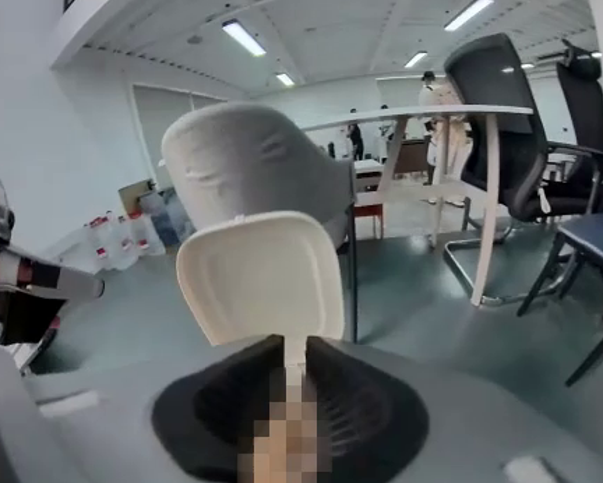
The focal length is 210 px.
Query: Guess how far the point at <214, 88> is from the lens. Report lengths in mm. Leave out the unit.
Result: 4007
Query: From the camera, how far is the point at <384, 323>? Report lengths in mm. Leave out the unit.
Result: 775
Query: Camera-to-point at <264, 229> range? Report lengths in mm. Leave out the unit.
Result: 213
